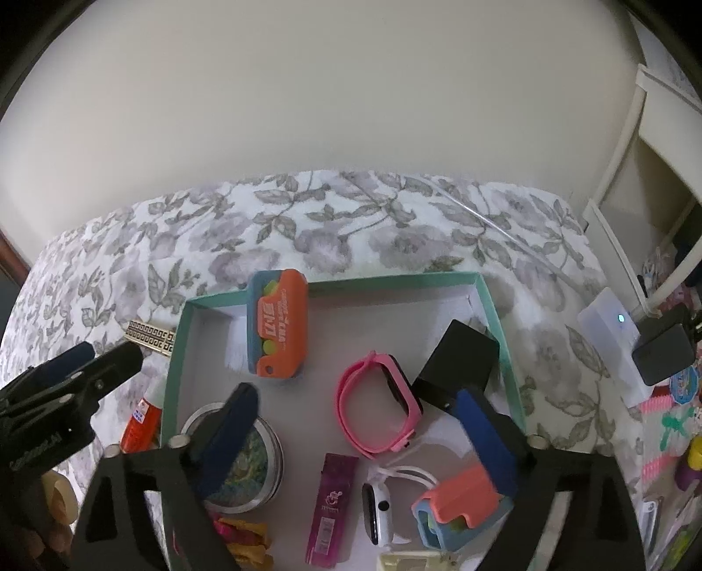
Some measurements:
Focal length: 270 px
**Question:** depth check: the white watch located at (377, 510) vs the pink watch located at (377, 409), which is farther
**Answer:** pink watch

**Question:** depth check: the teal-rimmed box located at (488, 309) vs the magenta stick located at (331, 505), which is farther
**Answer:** teal-rimmed box

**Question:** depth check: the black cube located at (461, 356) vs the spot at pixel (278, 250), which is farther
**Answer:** spot at pixel (278, 250)

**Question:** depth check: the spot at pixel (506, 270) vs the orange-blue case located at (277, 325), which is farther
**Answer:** spot at pixel (506, 270)

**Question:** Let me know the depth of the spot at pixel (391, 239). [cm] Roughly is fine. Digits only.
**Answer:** 24

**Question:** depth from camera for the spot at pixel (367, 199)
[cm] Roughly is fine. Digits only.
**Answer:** 27

